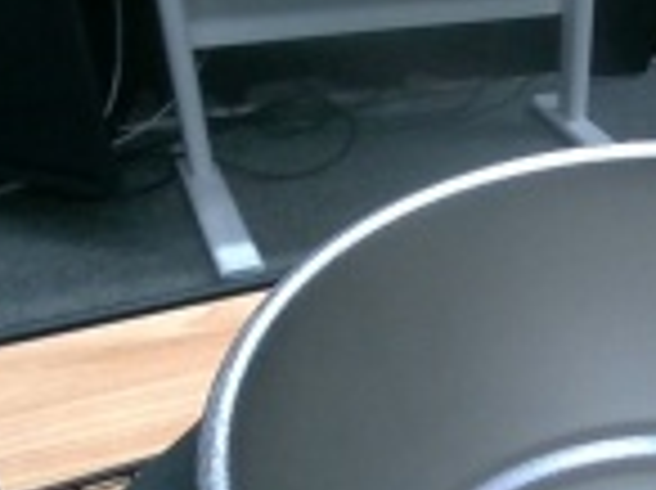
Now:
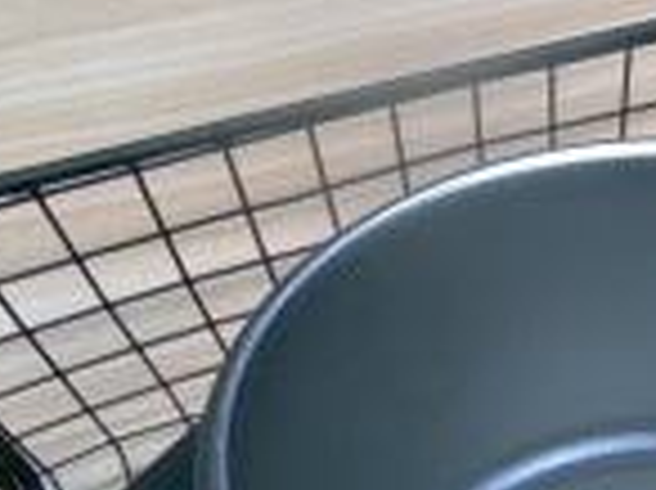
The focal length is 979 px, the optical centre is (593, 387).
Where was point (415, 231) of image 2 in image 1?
on the gripper
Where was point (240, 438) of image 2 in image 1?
on the gripper
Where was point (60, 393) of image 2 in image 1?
out of view
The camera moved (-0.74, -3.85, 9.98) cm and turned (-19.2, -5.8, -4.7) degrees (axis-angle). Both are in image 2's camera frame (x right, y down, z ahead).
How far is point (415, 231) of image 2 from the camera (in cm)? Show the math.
In image 1: it moves with the camera, so can't triangulate
Depth ≈ 8.3 cm
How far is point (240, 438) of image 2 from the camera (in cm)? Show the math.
In image 1: it moves with the camera, so can't triangulate
Depth ≈ 6.9 cm
